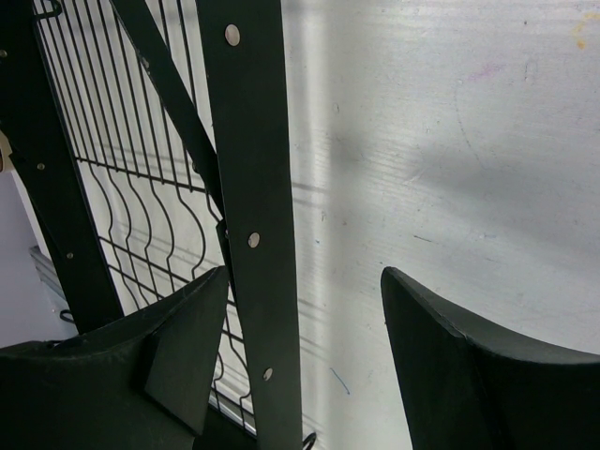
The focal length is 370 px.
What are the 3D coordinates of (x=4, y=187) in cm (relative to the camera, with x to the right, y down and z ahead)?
(-53.1, -7.7, 63.7)

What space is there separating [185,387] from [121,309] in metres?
0.387

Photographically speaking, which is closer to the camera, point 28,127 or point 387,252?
point 387,252

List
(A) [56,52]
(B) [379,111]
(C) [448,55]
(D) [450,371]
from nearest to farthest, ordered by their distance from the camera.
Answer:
1. (D) [450,371]
2. (C) [448,55]
3. (B) [379,111]
4. (A) [56,52]

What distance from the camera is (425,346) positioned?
0.095 m

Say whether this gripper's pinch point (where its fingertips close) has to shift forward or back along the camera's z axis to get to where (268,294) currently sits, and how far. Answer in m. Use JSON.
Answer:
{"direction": "forward", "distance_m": 0.053}

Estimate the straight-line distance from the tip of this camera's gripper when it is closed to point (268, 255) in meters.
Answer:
0.050

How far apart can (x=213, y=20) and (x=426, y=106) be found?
0.098m

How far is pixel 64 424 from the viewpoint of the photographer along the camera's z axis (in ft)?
0.180

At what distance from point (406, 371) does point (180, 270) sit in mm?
291

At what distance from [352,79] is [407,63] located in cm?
3.0

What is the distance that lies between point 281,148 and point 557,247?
0.132 m

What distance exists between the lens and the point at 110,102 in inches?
12.21

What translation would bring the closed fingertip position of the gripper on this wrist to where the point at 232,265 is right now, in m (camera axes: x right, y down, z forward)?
(-0.035, -0.001, 0.029)

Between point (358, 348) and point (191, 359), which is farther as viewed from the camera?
point (358, 348)

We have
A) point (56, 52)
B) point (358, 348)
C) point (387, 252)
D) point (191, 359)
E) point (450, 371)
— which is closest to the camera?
point (450, 371)

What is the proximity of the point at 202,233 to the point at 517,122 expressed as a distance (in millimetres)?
239

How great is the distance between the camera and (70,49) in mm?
315

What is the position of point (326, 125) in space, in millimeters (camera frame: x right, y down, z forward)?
(11, -59, 205)

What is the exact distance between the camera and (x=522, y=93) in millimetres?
145

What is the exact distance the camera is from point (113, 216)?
388 mm

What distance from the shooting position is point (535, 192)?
15.5 centimetres

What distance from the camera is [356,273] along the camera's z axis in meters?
0.232

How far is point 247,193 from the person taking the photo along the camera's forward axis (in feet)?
0.569

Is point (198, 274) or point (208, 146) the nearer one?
point (208, 146)

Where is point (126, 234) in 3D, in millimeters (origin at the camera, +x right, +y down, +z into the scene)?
(-192, 4, 389)

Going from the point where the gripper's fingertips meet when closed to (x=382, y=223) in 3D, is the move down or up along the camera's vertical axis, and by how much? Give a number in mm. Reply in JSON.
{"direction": "up", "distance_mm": 22}
